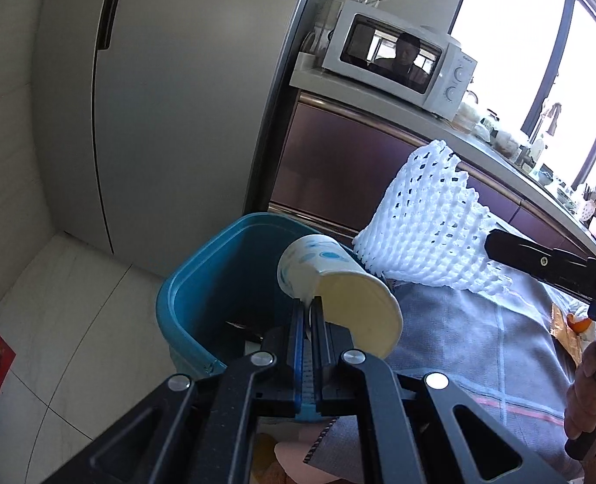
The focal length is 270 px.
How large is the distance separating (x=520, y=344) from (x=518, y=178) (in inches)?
24.55

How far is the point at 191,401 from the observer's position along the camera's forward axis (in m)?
0.063

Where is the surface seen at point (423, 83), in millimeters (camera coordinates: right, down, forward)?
(372, -470, 631)

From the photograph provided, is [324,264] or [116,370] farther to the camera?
[116,370]

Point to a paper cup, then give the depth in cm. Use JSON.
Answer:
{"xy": [337, 282], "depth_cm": 12.7}

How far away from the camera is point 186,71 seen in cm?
45.5

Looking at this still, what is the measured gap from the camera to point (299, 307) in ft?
0.383

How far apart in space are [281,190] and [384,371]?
0.678 meters

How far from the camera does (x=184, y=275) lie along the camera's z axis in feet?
0.760

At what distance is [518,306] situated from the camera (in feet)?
0.760

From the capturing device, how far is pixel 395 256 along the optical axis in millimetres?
178

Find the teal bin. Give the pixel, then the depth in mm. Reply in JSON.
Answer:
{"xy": [197, 286], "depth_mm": 260}

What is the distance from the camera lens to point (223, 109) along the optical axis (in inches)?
19.92

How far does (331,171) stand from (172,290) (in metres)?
0.539

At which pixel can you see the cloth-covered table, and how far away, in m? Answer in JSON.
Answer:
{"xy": [476, 347], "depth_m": 0.173}

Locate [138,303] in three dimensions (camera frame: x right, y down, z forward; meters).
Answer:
(-0.585, 0.226, 0.838)

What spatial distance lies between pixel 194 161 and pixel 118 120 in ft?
0.863

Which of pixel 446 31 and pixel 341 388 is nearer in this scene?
pixel 341 388

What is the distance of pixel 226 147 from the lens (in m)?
0.563
